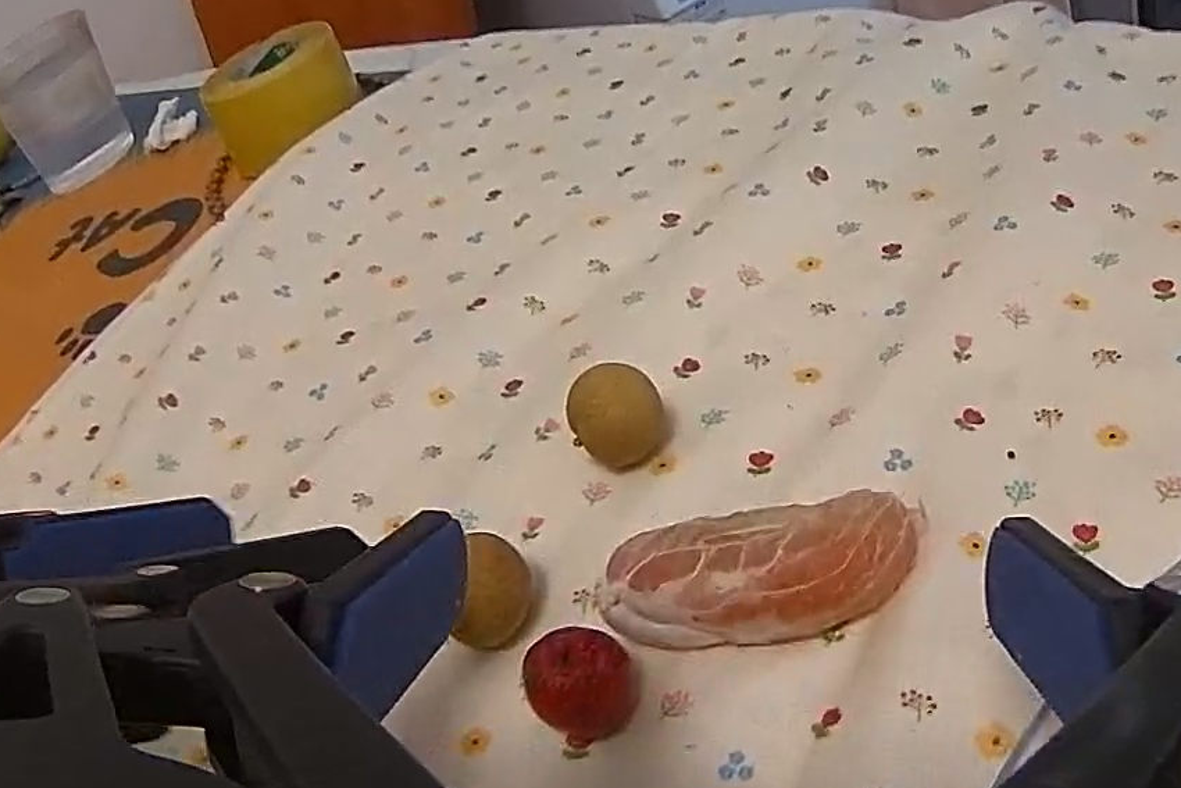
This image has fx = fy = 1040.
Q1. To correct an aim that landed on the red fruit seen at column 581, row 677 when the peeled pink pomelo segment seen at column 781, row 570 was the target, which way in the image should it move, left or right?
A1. right

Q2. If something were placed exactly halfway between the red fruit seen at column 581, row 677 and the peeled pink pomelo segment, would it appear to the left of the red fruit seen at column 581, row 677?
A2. no

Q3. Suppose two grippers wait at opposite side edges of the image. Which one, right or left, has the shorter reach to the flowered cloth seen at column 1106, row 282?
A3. right

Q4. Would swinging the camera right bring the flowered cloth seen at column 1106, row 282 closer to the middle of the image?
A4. yes

